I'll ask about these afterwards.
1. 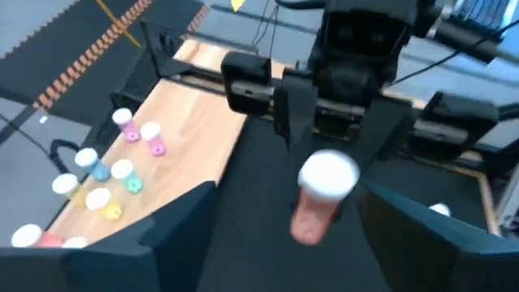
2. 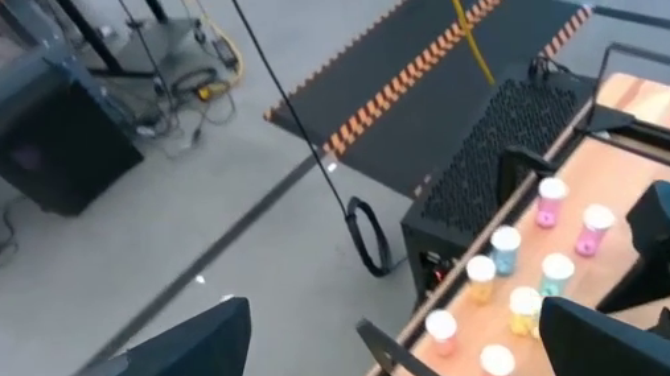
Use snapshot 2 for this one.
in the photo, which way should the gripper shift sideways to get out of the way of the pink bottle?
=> left
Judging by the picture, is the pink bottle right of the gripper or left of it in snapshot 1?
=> left
